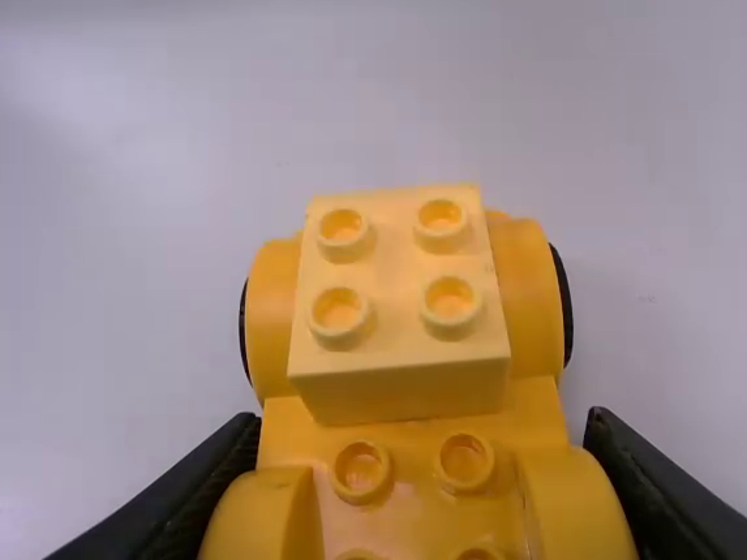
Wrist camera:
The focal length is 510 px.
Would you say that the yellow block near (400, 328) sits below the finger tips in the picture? No
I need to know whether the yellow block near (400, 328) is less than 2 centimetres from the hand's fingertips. No
